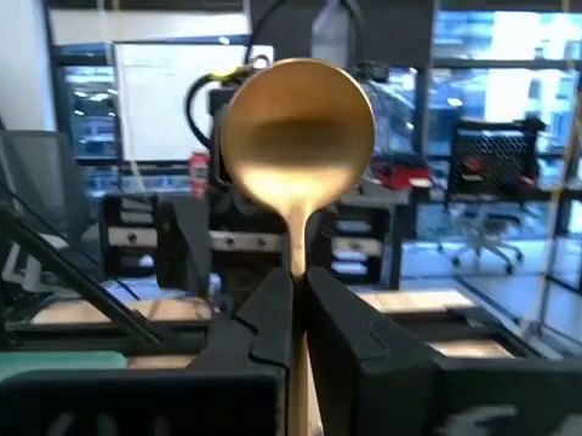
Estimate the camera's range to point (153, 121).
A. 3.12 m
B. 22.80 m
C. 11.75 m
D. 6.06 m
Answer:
A.
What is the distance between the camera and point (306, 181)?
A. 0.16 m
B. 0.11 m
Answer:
B.
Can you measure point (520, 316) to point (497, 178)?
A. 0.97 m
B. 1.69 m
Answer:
A.
